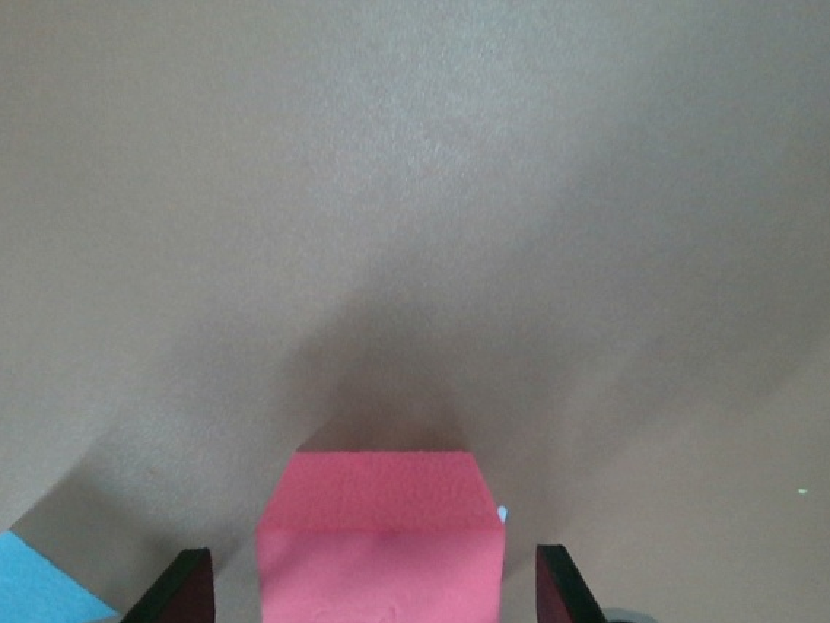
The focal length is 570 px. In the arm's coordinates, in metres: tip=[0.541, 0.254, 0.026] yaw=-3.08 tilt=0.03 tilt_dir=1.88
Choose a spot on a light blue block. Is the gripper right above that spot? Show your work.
Light blue block: at (8, 598)
Going straight down, the gripper lands at: (374, 558)
Offset right in the image ≈ -0.113 m
Offset up in the image ≈ -0.016 m
Image right, in the arm's axes = (cos(yaw), sin(yaw)) = (cos(-3.08), sin(-3.08)) = (-0.998, -0.062)
Image up, in the arm's axes = (-sin(yaw), cos(yaw)) = (0.062, -0.998)
Move = offset right × image right + offset up × image up = -0.113 × (-0.998, -0.062) + (-0.016) × (0.062, -0.998) = (0.112, 0.023) m
Goal = tip + move = (0.541, 0.254) + (0.112, 0.023) = (0.653, 0.277) m
Distance to move = √(0.112² + 0.023²) = 0.114 m
Lined up (within 0.02 m)? 0.114 ≥ 0.02, so no
